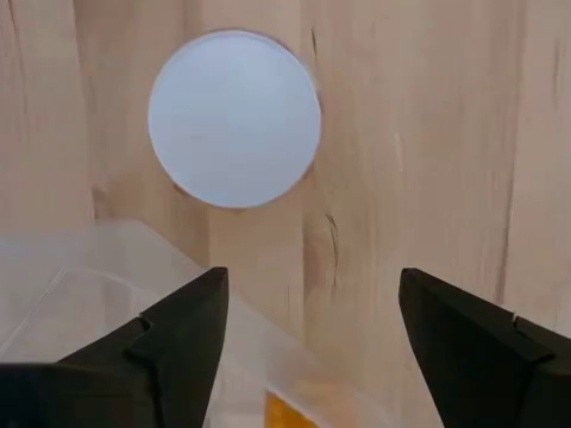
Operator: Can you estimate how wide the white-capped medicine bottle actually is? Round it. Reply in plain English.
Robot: Looks like 4 cm.
